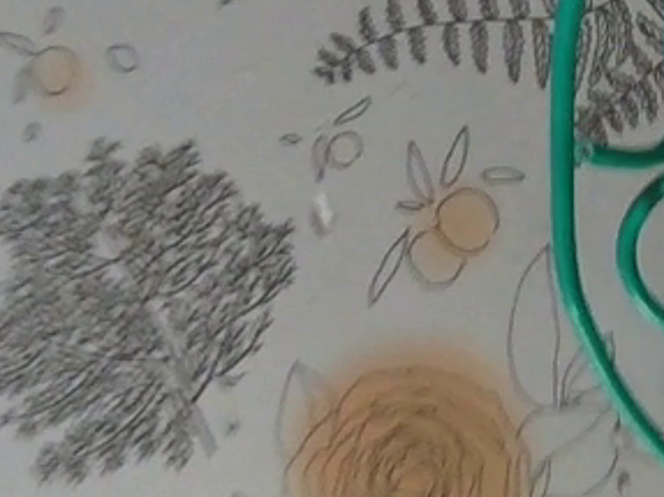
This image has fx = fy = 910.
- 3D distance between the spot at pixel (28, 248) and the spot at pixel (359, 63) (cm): 6.8
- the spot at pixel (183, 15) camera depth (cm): 16.9
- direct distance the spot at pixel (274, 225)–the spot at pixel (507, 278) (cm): 4.1
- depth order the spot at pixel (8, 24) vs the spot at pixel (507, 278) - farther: spot at pixel (8, 24)
